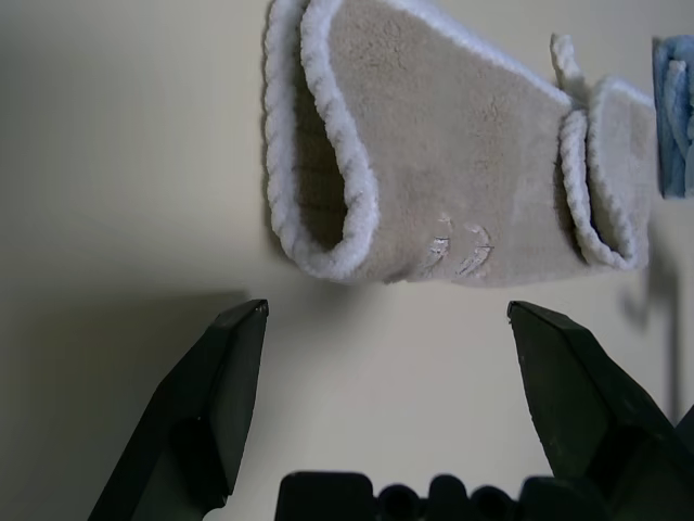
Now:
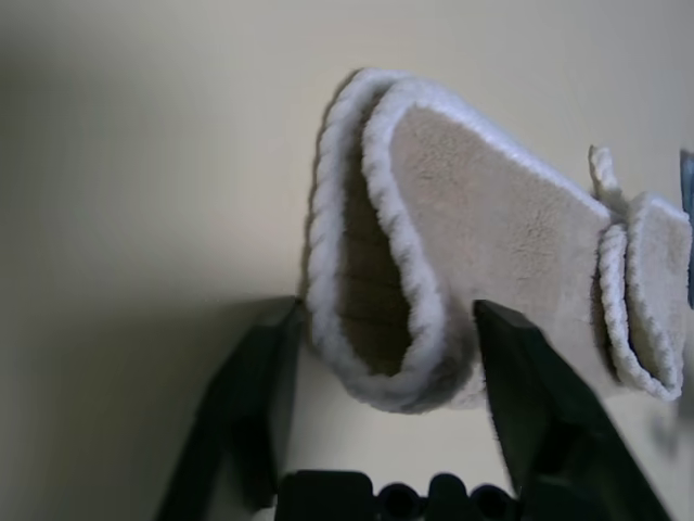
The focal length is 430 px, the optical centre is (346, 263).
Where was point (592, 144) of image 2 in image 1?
[554, 33]
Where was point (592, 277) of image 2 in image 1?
[554, 163]
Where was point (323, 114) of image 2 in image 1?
[266, 12]
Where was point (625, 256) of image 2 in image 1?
[585, 140]
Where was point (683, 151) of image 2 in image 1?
[655, 39]
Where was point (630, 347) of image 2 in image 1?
[592, 226]
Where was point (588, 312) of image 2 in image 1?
[551, 196]
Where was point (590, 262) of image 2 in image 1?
[552, 148]
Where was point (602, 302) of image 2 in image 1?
[564, 185]
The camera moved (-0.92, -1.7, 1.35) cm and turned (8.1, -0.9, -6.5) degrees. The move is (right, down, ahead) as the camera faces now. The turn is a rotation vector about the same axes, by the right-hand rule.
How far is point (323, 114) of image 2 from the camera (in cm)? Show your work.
Match in image 1: (266, 12)
Lens distortion: small
Without the rotation = (266, 12) rotated by (-8.1, 0.9, 6.5) degrees = (302, 82)
Disparity in y = 82 - 114 = -32 px
Pixels from centre = 82 - 263 = -181 px
Depth = (focal length × move down - pixels from centre × move ahead) / disparity = (430 × (-1.7) - (-181) × 1.35) / (-32) = (-731 - (-244.35)) / (-32) = -486.65 / (-32) = 15.2 cm
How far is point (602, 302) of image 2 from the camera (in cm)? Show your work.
Match in image 1: (564, 185)
Lens distortion: small
Without the rotation = (564, 185) rotated by (-8.1, 0.9, 6.5) degrees = (574, 271)
Disparity in y = 271 - 302 = -31 px
Pixels from centre = 271 - 263 = 8 px
Depth = (focal length × move down - pixels from centre × move ahead) / disparity = (430 × (-1.7) - 8 × 1.35) / (-31) = (-731 - 10.8) / (-31) = -741.8 / (-31) = 23.9 cm
